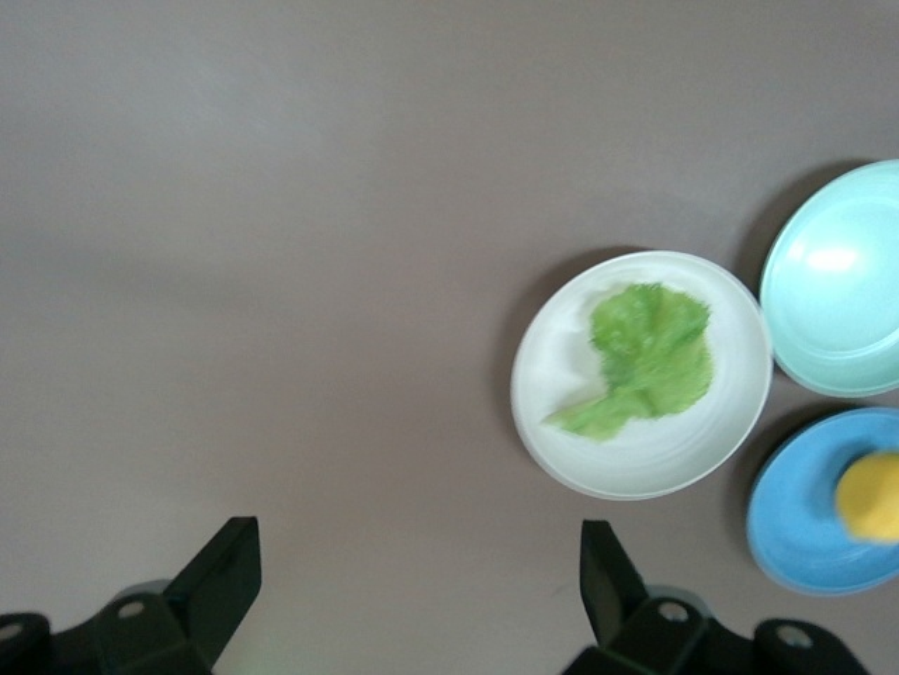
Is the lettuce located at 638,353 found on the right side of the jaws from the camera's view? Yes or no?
Yes.
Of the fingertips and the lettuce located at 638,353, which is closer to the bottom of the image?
The fingertips.
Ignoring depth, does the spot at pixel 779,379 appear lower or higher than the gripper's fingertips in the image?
Higher.
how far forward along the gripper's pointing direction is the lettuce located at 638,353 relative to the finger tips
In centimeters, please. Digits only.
31.2
